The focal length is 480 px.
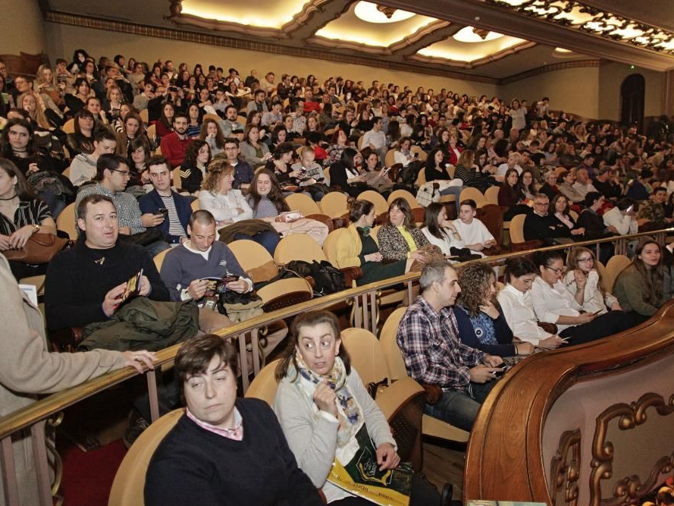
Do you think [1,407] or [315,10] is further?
[315,10]

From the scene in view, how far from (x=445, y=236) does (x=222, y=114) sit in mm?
4847

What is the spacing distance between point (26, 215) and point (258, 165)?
9.94 feet

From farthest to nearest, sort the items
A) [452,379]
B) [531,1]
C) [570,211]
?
[531,1], [570,211], [452,379]

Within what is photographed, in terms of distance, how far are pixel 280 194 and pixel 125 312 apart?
235 cm

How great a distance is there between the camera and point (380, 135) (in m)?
7.83

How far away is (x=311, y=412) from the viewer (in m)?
1.51

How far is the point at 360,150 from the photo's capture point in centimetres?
725

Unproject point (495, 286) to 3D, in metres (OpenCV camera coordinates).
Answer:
(0.90, 0.19, 2.71)

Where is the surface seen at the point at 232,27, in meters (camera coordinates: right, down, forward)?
(-2.41, -5.20, 11.19)

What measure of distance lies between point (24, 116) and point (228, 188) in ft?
7.68

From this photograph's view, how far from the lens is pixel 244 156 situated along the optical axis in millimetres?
5720

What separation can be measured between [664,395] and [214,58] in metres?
12.1

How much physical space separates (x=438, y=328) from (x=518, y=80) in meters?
17.4

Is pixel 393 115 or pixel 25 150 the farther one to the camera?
pixel 393 115

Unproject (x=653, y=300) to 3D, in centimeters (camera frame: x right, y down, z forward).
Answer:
(245, 37, 369)

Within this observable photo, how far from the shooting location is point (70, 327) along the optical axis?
1910 mm

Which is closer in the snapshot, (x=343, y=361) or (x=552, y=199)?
(x=343, y=361)

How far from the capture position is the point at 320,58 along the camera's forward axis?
13.4 meters

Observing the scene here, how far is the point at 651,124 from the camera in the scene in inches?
546

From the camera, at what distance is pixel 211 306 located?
2.43m

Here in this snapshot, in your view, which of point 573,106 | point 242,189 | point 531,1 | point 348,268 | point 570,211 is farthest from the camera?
point 573,106

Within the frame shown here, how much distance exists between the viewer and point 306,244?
3456 millimetres
